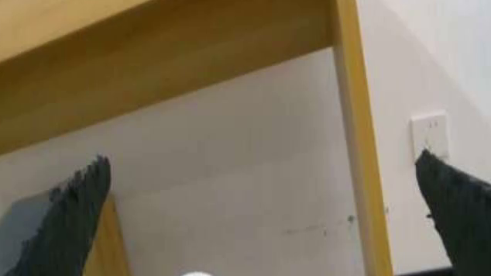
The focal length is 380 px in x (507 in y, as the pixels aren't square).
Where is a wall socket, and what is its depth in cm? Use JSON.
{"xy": [430, 135], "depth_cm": 101.2}
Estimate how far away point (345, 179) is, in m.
1.073
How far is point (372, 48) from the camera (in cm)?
100.4
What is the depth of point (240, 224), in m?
1.167
